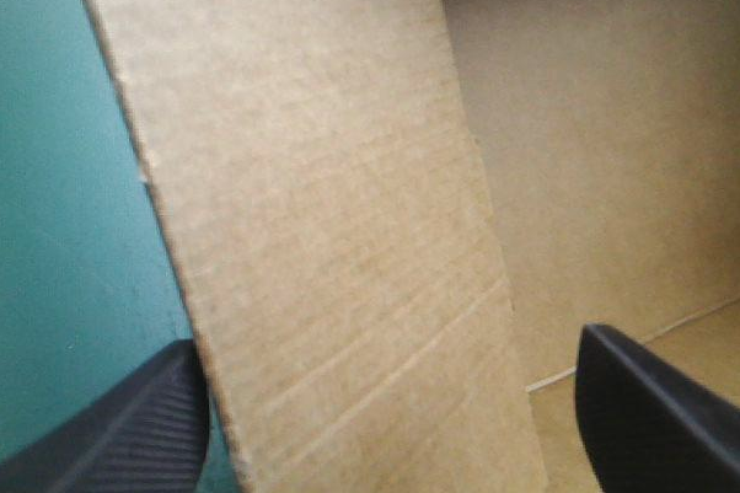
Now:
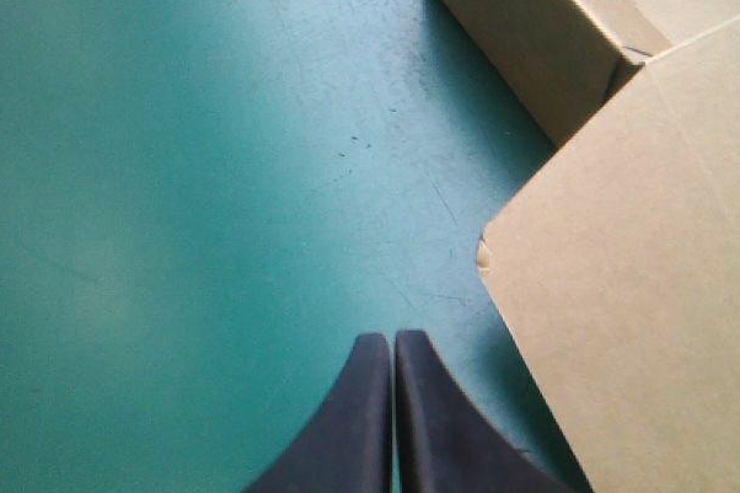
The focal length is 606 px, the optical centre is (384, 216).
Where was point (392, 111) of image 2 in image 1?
out of view
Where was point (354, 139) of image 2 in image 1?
out of view
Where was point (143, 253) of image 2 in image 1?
out of view
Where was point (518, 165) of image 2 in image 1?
out of view
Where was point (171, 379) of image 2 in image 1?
out of view
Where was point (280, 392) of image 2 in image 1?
out of view
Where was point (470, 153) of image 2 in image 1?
out of view
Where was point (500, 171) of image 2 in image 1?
out of view
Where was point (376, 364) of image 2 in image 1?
on the gripper
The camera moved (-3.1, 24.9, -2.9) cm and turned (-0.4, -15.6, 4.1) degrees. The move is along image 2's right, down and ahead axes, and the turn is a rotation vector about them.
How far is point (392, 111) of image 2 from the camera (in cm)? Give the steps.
In image 1: out of view, so can't triangulate
Depth by eye ≈ 35.5 cm
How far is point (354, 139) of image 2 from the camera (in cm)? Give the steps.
In image 1: out of view, so can't triangulate
Depth by eye ≈ 34.8 cm
